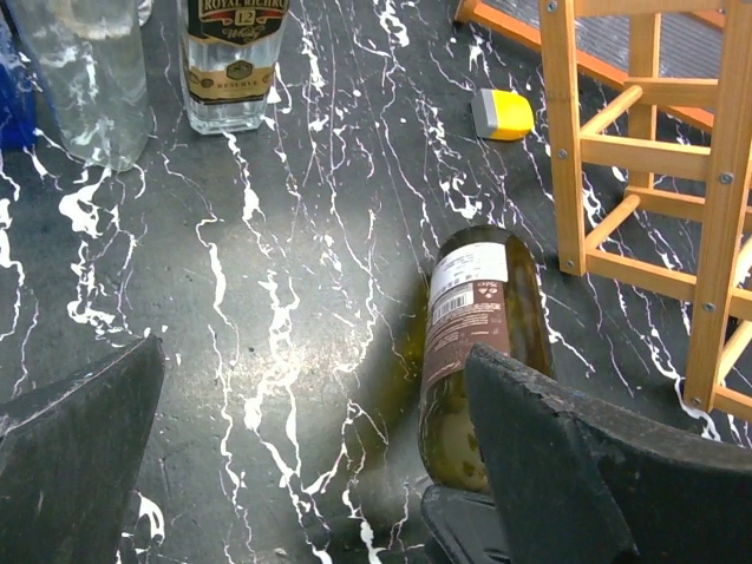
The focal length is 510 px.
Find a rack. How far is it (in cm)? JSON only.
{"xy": [738, 165], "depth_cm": 29.7}
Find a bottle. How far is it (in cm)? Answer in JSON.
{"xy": [231, 28], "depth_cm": 31.7}
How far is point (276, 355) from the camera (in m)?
0.369
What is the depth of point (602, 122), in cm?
39.3
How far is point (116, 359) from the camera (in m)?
0.124
